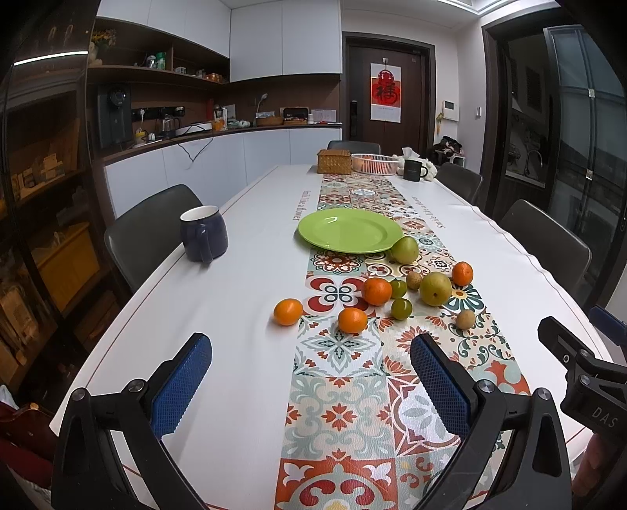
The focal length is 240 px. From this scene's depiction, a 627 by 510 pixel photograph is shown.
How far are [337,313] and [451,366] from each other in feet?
0.79

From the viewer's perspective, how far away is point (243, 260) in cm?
42.8

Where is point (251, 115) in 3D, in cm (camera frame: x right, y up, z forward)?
(-60.2, 153.5, 204.2)

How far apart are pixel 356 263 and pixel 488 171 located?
79.41 inches

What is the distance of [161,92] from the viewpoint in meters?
1.19

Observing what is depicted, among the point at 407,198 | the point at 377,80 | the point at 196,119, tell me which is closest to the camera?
the point at 407,198

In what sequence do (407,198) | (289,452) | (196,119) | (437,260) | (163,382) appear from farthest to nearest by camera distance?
(196,119) → (407,198) → (437,260) → (289,452) → (163,382)

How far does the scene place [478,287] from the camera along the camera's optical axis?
346 mm

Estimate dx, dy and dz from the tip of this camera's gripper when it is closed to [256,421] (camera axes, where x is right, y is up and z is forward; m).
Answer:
(-0.051, -0.109, 0.058)

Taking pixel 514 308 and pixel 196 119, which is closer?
pixel 514 308

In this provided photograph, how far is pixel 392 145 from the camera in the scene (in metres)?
2.28

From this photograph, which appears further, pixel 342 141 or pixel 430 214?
pixel 342 141

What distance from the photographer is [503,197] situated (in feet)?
5.29

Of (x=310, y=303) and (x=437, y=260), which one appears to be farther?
(x=437, y=260)

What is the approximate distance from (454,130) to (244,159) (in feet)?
7.12

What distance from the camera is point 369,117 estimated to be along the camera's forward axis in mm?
2135

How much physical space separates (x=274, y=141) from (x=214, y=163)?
70.8cm

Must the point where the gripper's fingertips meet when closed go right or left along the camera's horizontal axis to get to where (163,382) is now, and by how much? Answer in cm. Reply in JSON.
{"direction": "left", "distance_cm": 5.2}

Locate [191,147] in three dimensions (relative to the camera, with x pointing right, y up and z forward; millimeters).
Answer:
(-702, 702, 1166)

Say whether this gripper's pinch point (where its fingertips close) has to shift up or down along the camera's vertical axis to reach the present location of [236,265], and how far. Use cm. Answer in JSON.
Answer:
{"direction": "up", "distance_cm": 3.7}

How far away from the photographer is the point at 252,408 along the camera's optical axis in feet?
0.65

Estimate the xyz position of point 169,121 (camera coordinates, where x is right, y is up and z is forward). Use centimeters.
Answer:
(-100.5, 103.3, 126.5)

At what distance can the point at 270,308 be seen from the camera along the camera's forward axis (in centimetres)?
32.1

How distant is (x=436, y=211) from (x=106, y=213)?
122.9cm

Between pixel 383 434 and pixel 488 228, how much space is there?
2.219 feet

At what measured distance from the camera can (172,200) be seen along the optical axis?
558 mm

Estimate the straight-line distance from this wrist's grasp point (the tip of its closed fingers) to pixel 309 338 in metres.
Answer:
0.15
